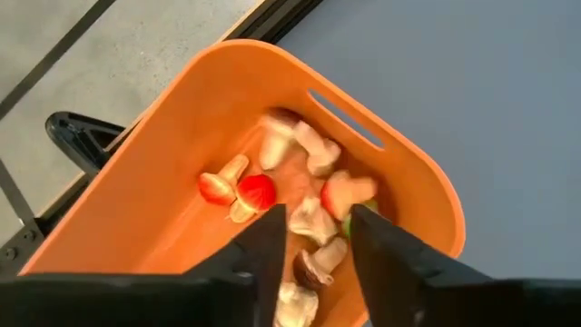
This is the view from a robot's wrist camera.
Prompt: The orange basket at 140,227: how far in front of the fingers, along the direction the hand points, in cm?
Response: 6.5 centimeters

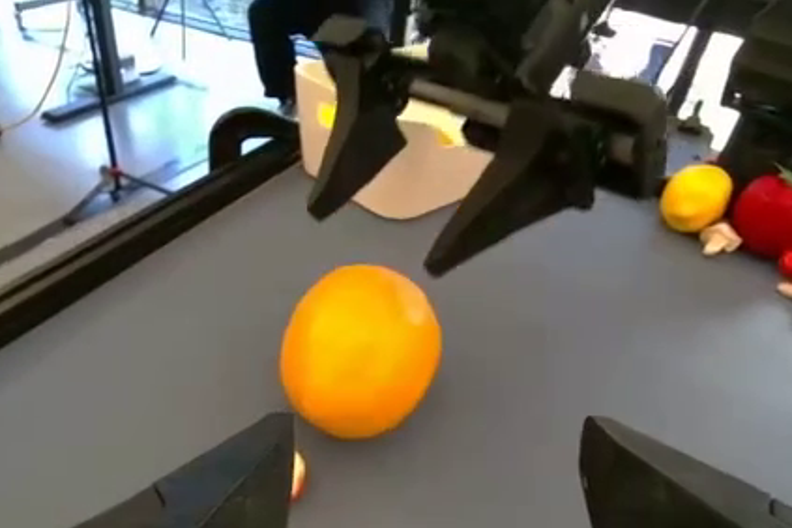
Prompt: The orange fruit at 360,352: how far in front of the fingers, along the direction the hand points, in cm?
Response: 14.3 centimeters

